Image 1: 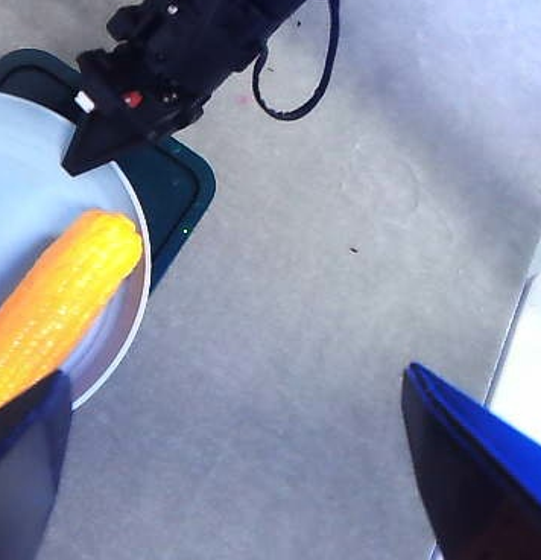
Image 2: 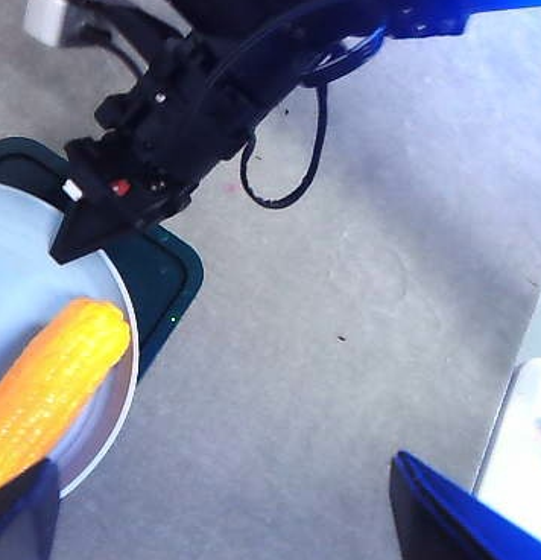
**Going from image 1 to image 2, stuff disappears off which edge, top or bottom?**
bottom

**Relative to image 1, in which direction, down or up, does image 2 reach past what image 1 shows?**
up

